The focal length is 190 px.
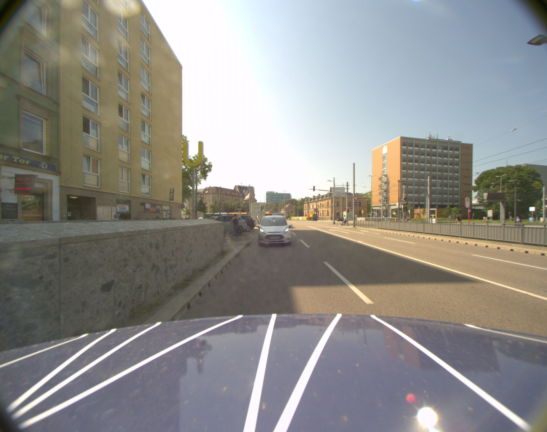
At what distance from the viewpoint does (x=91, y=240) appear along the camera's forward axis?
247 centimetres

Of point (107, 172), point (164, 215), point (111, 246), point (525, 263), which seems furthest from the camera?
point (164, 215)

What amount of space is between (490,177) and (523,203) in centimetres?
1218

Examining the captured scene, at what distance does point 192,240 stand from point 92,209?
1471cm

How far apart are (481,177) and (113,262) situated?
108m

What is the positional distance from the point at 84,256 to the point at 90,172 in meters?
16.6

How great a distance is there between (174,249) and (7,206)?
498 inches

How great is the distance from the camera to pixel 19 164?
9.89 m

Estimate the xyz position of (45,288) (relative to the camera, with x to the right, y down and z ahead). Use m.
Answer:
(-2.05, 0.63, 1.71)

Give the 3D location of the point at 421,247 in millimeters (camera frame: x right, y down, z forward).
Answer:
(7511, 1521, 9799)

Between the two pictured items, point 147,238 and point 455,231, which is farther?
point 455,231

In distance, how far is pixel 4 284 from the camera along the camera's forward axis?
4.77 feet

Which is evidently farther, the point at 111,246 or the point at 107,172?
the point at 107,172

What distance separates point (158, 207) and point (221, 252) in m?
18.4

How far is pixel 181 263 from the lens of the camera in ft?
13.9

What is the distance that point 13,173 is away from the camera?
9.77m

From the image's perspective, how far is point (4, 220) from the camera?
31.1 ft

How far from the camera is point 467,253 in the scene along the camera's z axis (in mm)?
8604

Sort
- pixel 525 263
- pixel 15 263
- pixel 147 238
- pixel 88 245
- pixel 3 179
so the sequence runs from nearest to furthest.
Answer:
pixel 15 263
pixel 88 245
pixel 147 238
pixel 525 263
pixel 3 179

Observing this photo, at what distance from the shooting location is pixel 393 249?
8994mm

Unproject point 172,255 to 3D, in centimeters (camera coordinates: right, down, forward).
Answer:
(-204, 74, 383)

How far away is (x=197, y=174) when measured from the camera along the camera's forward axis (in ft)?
124

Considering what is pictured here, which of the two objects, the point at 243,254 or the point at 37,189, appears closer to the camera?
the point at 243,254
